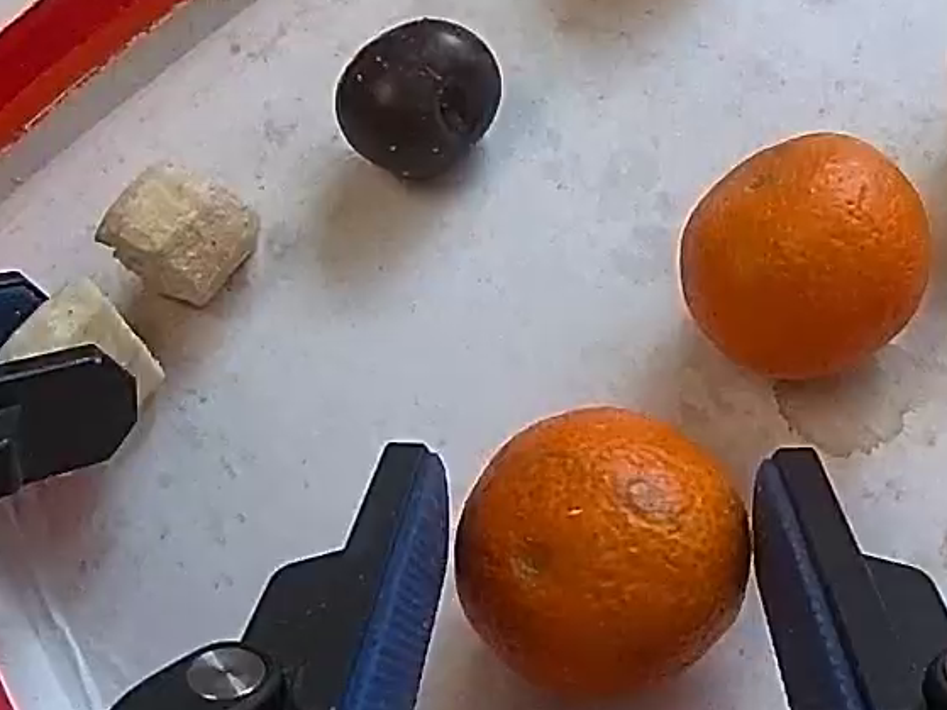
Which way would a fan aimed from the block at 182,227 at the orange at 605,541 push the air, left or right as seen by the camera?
right
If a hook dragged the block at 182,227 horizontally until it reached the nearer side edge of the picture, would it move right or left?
left
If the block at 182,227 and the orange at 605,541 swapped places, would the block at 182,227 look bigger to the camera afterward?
yes
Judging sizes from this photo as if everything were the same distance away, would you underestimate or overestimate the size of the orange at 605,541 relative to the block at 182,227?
overestimate
